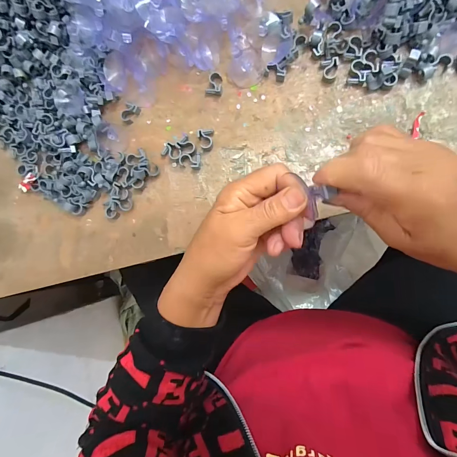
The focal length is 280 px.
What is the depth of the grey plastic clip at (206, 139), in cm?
33.6
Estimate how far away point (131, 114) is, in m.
0.350
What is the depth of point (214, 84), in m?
0.335
